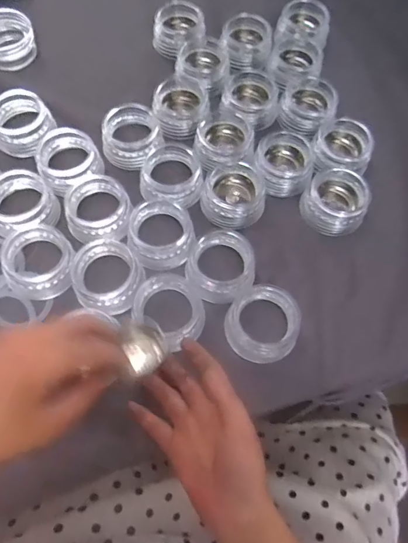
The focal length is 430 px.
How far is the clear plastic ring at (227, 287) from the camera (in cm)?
39.9
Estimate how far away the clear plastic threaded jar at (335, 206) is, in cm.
43.2
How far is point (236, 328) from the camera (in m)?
0.37
